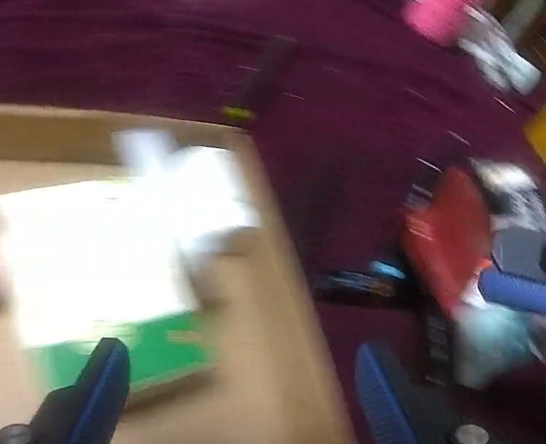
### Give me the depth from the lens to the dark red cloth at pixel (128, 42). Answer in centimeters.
35.0 cm.

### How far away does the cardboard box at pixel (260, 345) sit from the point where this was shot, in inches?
9.4 in.

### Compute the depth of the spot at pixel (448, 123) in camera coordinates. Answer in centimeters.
48.6 cm.

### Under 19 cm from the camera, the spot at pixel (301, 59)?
No.

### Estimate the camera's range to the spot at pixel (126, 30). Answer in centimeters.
35.8 cm.

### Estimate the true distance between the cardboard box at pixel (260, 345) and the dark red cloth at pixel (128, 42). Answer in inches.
10.7 in.

